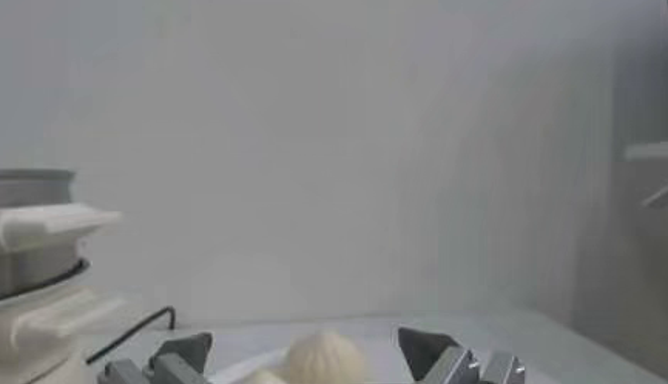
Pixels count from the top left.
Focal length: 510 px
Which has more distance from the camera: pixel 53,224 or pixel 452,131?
pixel 452,131

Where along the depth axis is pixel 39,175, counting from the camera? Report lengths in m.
0.33

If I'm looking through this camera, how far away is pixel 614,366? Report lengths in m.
0.52

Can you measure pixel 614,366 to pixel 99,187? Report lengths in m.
0.65

